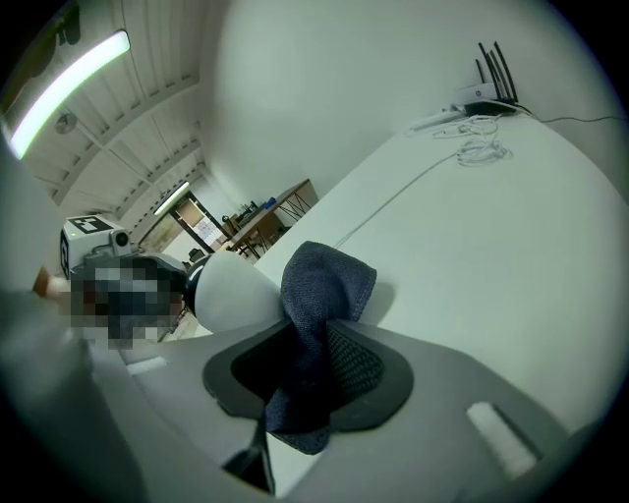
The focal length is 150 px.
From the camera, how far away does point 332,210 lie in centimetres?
32.5

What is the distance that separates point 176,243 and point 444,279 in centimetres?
515.0

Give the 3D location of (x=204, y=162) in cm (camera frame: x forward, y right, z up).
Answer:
(297.8, -274.4, 213.2)

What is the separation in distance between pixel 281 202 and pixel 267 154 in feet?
2.14

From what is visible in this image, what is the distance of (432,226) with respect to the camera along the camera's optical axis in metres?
0.13

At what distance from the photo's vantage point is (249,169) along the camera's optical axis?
191.1cm

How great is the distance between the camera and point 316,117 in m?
0.82

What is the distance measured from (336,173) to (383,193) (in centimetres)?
100.6

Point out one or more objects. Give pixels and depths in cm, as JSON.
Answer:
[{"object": "cloth", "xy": [319, 294], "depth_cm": 11.2}]

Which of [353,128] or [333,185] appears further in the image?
[333,185]

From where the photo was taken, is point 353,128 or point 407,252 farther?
point 353,128

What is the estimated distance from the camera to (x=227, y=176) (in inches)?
104.34

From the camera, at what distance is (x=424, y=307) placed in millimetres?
88

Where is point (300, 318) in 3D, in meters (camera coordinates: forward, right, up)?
(0.101, -0.009, -0.053)

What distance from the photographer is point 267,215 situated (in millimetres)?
1253

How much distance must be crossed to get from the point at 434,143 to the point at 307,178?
123.3 centimetres

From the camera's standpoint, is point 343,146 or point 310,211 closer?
point 310,211

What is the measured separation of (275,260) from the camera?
0.31 metres
